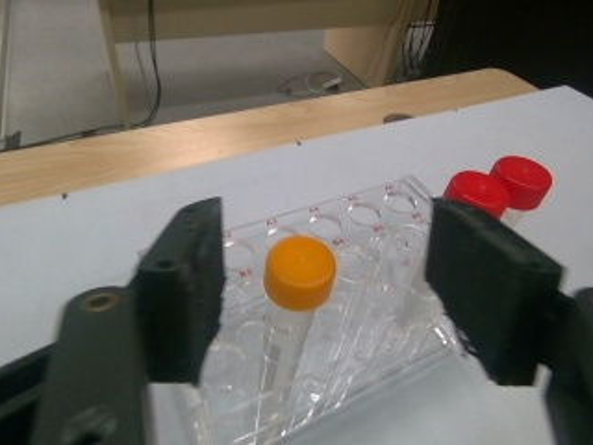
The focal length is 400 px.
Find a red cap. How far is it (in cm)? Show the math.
Pixel: (523, 177)
Endpoints: (499, 159), (540, 200)
Size in the image = √((540 - 499)² + (200 - 159)²) = 58 px
Real size ≈ 2.1 cm
Depth = focal length × real size / size in the image = 400 × 2.1 / 58 = 14.5 cm
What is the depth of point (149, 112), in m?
1.64
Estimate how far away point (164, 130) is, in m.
0.41
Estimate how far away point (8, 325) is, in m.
0.23
